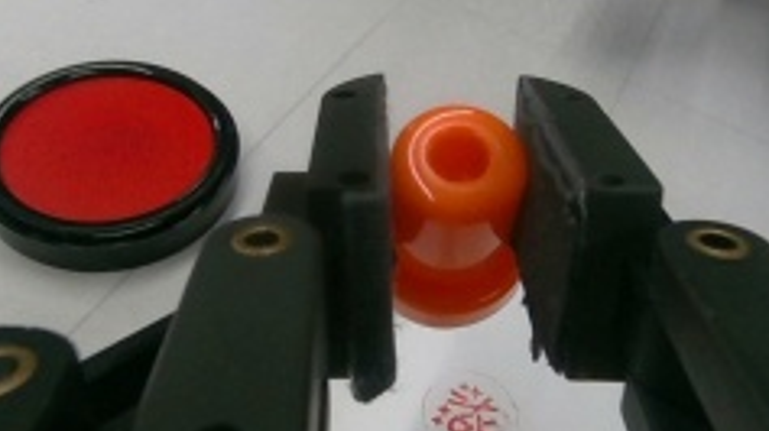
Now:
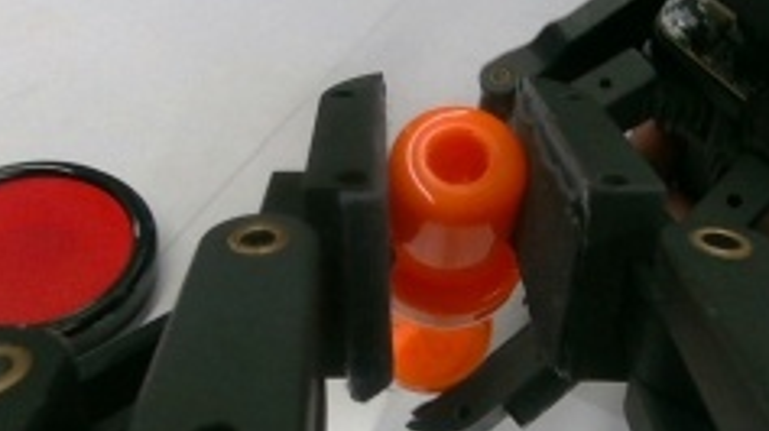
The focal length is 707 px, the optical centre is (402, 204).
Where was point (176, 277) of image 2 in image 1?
[255, 189]
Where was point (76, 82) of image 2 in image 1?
out of view
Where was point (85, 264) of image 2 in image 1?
[167, 164]
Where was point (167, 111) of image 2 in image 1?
[242, 22]
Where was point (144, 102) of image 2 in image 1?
[218, 12]
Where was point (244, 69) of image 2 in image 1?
out of view
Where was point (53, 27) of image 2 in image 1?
out of view
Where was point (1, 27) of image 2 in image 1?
out of view
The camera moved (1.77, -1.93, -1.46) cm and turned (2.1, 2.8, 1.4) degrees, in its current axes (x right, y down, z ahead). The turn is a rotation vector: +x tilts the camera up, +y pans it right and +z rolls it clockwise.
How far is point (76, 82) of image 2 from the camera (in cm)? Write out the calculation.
Same point in image 1: out of view, so can't triangulate
Depth by eye ≈ 26.8 cm
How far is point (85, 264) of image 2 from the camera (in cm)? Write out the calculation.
Same point in image 1: (167, 164)
Lens distortion: small
Corrected for the turn = (167, 164) rotated by (-2.1, -2.8, -1.4) degrees = (128, 196)
Parallax in y = 196 − 264 = -68 px
Pixels from centre = 196 − 204 = -8 px
Depth = (focal length × move down − pixels from centre × move ahead) ÷ parallax = (707 × (-1.93) − (-8) × (-1.46)) ÷ (-68) = (-1364.51 − 11.68) ÷ (-68) = -1376.19 ÷ (-68) = 20.2 cm
